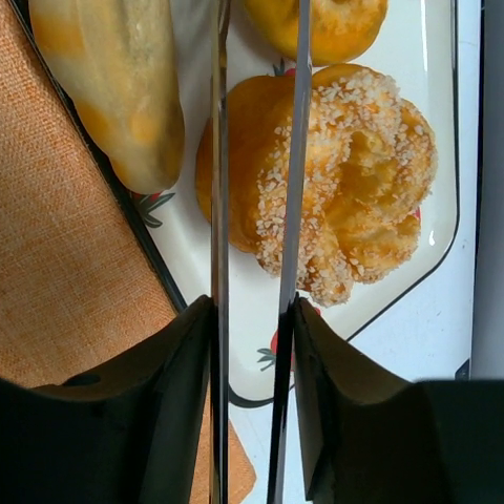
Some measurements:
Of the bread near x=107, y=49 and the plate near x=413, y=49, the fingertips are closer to the bread.
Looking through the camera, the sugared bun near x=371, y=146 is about nineteen centimetres away.
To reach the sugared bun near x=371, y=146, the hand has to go right.
